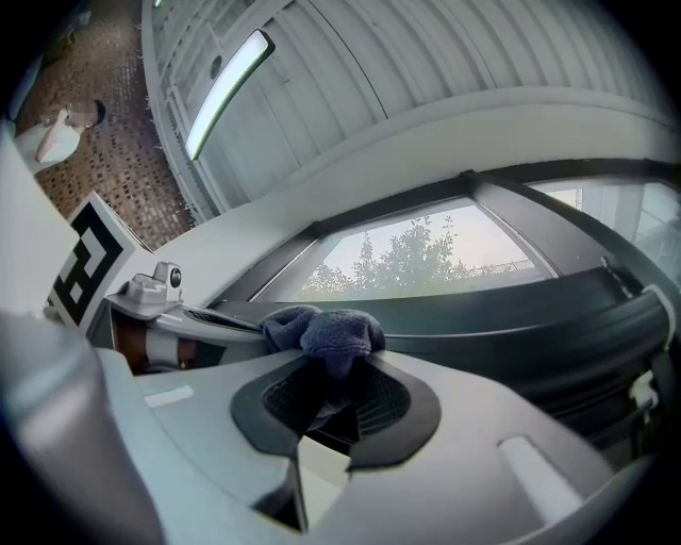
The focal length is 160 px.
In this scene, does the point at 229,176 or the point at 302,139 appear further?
the point at 229,176

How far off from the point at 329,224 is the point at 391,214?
40.4 centimetres

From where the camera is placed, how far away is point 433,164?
63.7cm

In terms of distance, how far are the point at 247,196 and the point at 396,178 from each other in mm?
1593

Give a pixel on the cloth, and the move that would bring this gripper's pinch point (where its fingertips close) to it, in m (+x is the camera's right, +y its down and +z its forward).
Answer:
(332, 335), offset (0.002, -0.016, -0.022)

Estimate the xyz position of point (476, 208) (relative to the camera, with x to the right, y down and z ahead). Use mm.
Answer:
(542, -246, 518)

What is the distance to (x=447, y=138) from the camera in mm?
543

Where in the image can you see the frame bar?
(533, 313)

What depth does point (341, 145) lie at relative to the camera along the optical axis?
31.45 inches

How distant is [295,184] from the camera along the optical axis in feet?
3.266

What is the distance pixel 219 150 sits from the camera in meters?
1.313

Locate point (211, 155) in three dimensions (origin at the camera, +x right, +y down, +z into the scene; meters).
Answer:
(-1.574, -1.364, 1.382)

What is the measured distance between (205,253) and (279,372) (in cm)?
70.4

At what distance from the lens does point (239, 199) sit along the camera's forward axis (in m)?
1.626

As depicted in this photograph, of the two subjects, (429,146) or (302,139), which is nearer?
(429,146)

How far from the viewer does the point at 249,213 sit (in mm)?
725

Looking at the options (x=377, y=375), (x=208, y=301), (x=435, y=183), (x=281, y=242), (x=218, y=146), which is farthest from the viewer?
(x=218, y=146)

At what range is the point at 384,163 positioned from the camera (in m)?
0.726

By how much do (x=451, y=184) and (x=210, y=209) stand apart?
2328 millimetres
